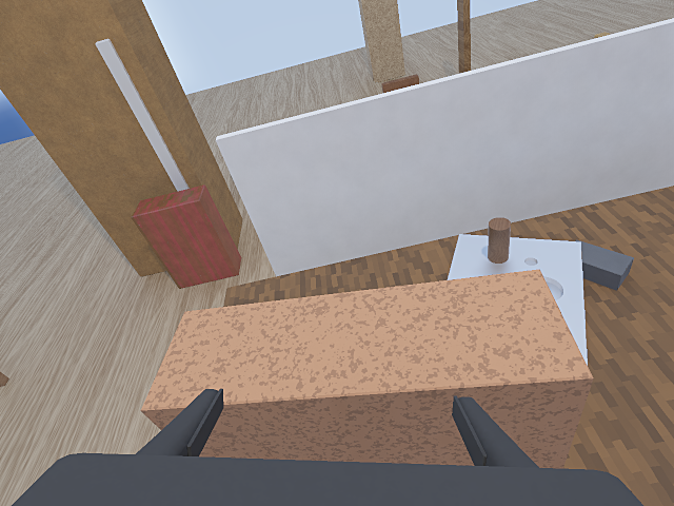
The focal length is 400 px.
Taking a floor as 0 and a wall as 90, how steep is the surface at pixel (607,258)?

0°

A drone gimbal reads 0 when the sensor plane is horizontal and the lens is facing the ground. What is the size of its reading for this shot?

51°

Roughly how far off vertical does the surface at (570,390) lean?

0°

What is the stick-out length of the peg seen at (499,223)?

50 millimetres

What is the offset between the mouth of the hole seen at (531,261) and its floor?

5 millimetres

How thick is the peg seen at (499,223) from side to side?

23 millimetres

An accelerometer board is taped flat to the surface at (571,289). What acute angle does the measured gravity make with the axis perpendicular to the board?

0°

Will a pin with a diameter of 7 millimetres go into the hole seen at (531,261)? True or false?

True

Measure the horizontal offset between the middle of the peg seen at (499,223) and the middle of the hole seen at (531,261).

36 millimetres

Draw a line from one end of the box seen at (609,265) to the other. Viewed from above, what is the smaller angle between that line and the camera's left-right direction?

47°

